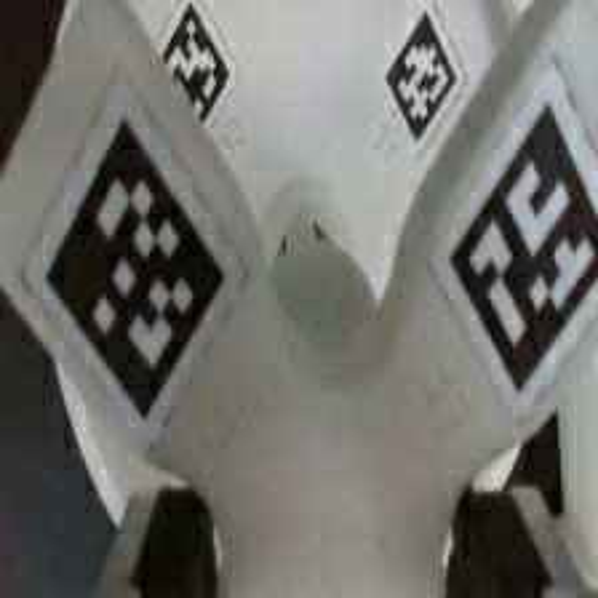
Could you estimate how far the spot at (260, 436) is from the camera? About 7.0 cm
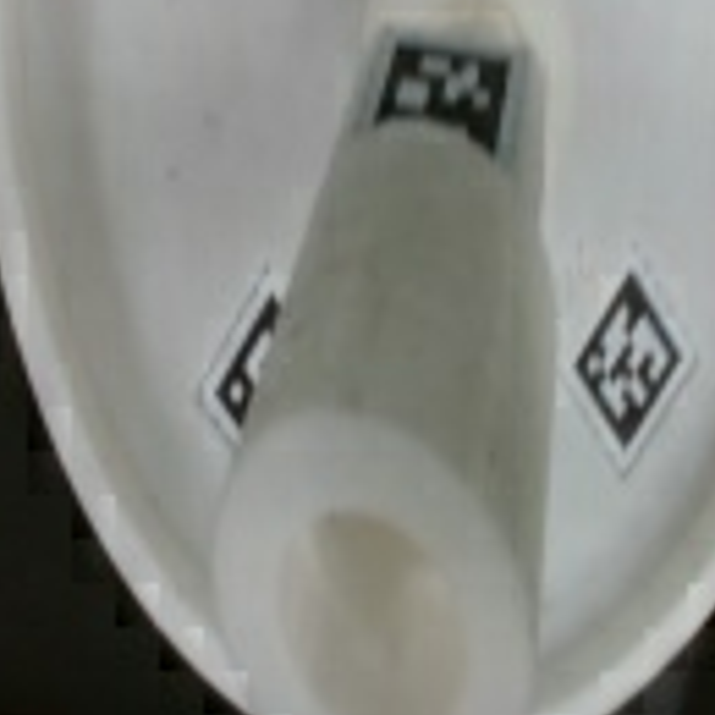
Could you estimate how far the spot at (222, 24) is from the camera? About 19.9 cm
